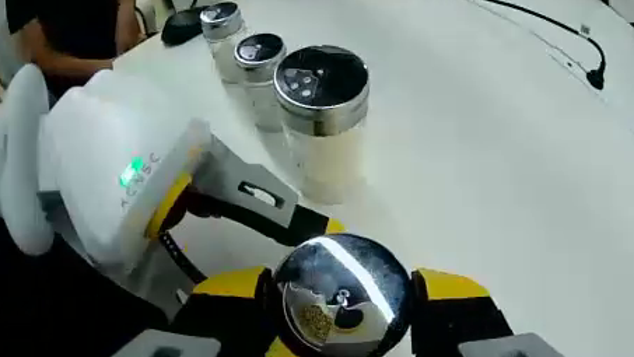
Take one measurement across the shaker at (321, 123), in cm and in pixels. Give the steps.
Actual span: about 4.5 cm
Opposite edges: (283, 123), (363, 123)
Span in pixels = 363 - 283 = 80 px
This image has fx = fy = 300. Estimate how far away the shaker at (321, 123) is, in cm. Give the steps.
Distance = focal length * actual span / span in pixels = 300 * 4.5 / 80 = 16.9 cm
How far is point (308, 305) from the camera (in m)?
0.097
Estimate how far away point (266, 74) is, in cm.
23.0
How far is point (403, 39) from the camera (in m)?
0.374
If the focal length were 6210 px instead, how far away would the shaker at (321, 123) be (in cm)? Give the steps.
Distance = focal length * actual span / span in pixels = 6210 * 4.5 / 80 = 349.3 cm
